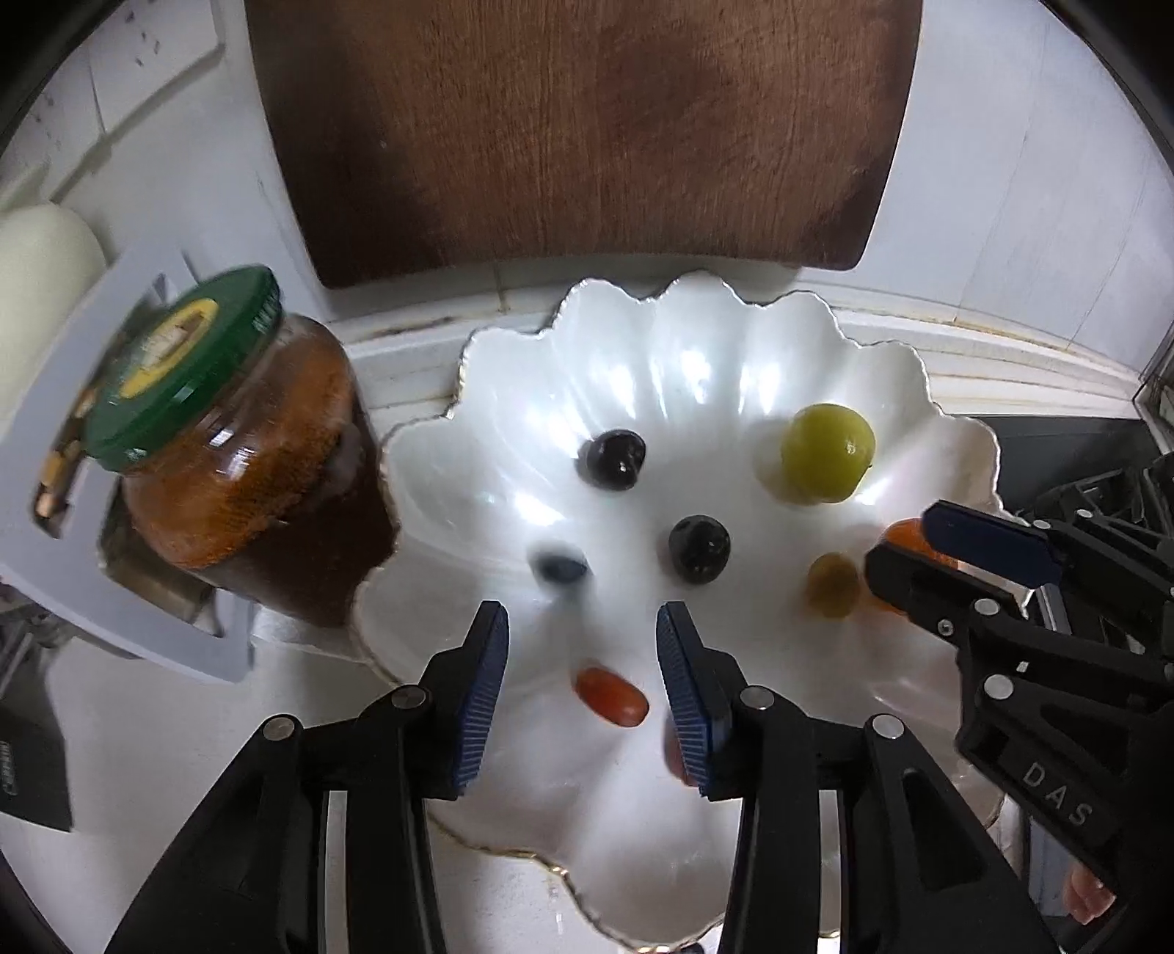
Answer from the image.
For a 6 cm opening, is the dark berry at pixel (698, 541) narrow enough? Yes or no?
Yes
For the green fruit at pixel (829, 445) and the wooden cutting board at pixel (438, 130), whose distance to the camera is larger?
green fruit
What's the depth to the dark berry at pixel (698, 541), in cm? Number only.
18
